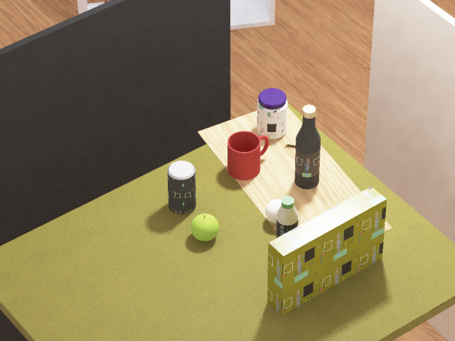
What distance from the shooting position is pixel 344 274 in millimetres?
4035

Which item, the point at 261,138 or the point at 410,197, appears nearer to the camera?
the point at 261,138

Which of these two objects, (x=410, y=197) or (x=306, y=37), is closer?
(x=410, y=197)

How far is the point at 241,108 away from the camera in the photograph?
5.653m

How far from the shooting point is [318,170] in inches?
167.30

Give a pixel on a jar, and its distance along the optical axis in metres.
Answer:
[272, 113], 4.340 metres

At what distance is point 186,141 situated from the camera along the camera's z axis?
4.772 metres

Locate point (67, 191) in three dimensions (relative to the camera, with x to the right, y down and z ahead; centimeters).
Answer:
(-41.7, 5.5, 458.5)

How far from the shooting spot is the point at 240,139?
4308mm

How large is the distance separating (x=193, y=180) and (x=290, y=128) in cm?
39.1

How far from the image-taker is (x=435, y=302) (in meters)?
3.995

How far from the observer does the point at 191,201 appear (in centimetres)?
418.7

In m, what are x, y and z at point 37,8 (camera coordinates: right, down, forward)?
(-0.652, -0.557, 6.045)

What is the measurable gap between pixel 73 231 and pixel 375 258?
71.5cm

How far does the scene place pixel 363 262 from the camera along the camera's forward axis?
4.057 m

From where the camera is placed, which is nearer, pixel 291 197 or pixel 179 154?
pixel 291 197

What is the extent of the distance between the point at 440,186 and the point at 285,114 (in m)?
0.518

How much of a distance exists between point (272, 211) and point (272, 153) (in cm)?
26.3
